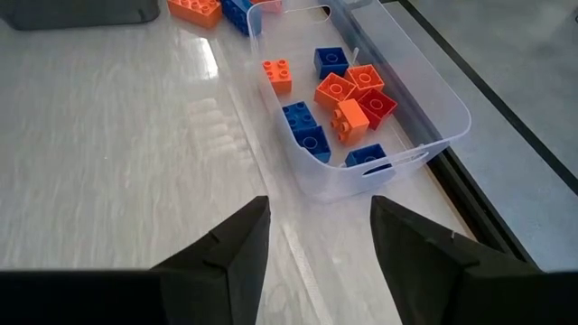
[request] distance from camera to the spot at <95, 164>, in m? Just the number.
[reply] 0.28
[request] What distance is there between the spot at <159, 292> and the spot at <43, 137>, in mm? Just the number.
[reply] 339
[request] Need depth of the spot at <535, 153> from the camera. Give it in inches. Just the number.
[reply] 56
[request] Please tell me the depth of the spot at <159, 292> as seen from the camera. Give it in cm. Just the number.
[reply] 4
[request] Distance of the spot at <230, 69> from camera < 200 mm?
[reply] No
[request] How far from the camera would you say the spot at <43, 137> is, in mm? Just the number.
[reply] 287
